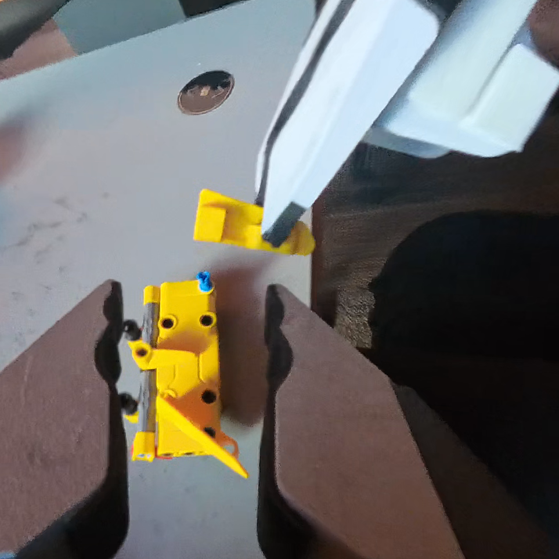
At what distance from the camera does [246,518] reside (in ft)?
0.52

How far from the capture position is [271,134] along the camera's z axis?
15.1 cm

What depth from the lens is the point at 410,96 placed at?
13.2cm

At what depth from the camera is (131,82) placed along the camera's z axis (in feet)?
1.02

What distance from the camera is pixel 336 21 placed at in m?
0.15

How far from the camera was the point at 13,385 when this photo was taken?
0.270 ft

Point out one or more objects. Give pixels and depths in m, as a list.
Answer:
- grey bench [60, 161]: 0.287 m
- yellow plastic brick assembly [184, 371]: 0.171 m

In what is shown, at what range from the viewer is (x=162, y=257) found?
8.98 inches

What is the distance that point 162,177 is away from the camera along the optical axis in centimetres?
25.7
